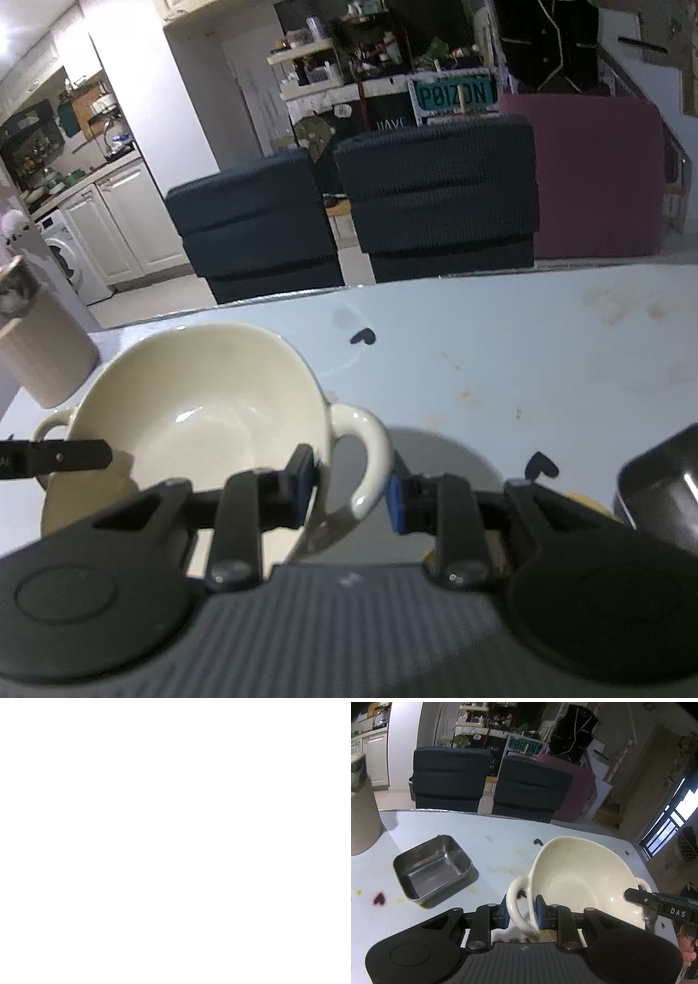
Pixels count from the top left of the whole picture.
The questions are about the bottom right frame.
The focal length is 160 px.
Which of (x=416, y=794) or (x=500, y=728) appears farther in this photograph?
(x=500, y=728)

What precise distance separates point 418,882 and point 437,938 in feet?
0.887

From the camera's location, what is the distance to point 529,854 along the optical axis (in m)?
0.409

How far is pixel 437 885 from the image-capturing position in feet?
0.920

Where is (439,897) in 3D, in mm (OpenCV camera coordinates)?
(-157, 68, 269)

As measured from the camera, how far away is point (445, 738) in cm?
152.4

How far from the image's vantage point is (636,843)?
228.8cm

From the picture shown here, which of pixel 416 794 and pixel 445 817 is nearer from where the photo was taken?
pixel 445 817

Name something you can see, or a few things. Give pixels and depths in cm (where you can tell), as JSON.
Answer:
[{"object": "beige canister", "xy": [361, 823]}, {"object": "rectangular steel dish", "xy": [433, 867], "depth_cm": 30.2}, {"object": "cream bowl", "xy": [578, 875], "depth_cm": 21.6}, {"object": "pale table", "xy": [492, 832], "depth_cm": 42.1}]

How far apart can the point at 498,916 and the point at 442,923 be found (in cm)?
3.5

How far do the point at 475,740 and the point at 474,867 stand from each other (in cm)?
176.8

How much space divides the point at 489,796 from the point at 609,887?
1.935 meters

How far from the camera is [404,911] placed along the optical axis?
0.737 feet

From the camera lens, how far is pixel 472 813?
0.443m

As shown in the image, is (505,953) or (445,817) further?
(445,817)

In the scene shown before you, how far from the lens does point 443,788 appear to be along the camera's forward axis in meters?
0.679

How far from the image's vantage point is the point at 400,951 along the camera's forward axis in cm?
4.4

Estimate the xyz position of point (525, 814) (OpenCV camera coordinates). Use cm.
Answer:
(1.0, -26.3, 90.1)
